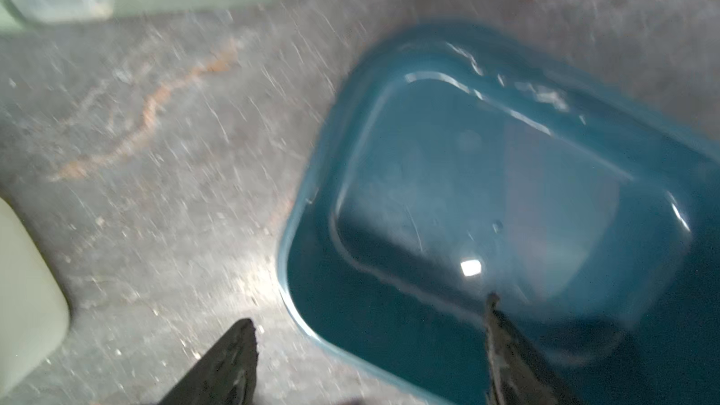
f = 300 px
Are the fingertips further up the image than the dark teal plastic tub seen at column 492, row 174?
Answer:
nope
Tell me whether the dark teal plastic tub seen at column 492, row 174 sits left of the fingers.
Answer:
nope
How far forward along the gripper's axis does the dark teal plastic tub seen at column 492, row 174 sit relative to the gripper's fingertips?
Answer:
~12.3 centimeters
